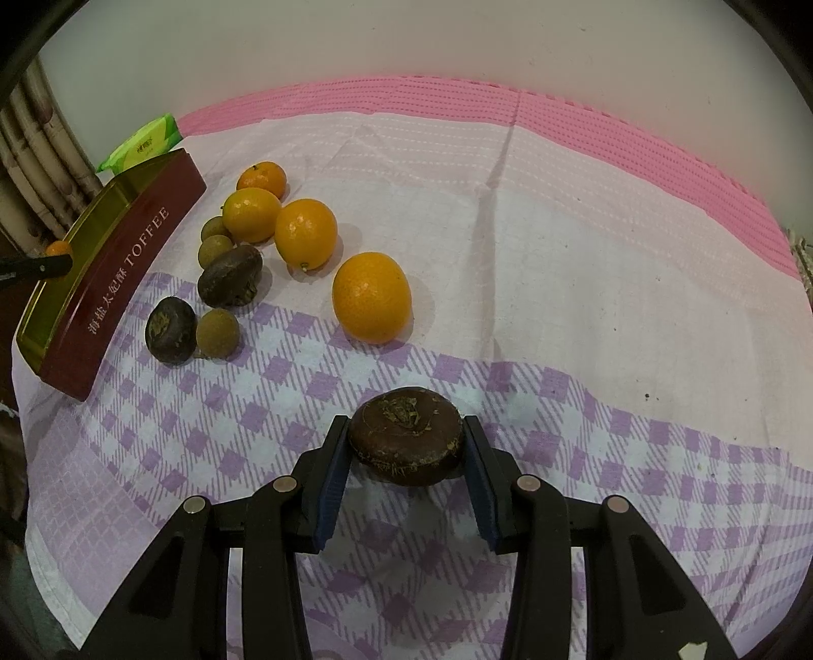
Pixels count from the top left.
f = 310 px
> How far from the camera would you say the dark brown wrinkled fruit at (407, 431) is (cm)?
The depth is 9.9 centimeters.
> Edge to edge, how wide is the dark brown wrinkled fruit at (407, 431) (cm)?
Around 3.9 centimeters, I'd say.
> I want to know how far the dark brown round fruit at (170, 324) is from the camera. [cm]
Roughly 13.5 centimeters.
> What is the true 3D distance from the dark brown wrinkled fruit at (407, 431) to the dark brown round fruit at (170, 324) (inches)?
Looks like 5.4 inches.
